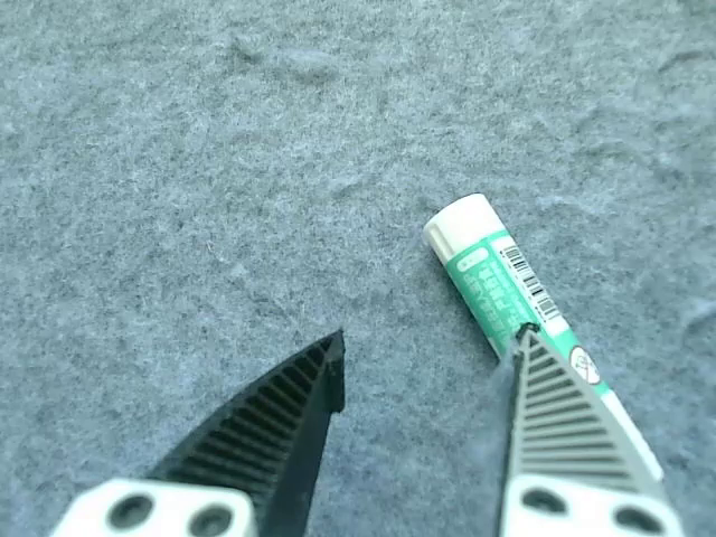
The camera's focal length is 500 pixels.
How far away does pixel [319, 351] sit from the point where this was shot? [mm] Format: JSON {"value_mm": 121}
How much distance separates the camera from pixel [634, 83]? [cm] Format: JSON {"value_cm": 15.1}
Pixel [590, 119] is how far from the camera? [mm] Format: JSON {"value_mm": 151}
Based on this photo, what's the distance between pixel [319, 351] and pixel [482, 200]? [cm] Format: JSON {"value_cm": 6.2}
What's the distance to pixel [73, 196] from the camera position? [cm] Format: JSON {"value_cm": 18.3}
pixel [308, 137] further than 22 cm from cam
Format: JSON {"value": false}
